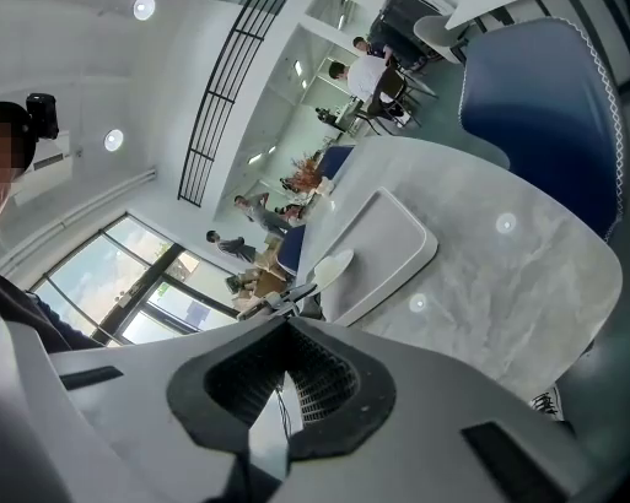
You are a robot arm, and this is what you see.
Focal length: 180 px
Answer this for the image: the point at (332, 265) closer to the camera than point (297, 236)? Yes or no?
yes
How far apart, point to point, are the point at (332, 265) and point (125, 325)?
~378 centimetres
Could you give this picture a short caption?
Gripper beside a table in a bright room
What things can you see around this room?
There is a marbled table with a pale tray, blue chairs, several people, cardboard boxes, large windows and ceiling lights.
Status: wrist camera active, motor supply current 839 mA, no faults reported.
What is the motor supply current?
839 mA
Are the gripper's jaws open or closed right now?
The jaws look closed or nearly closed, with their tips close together.
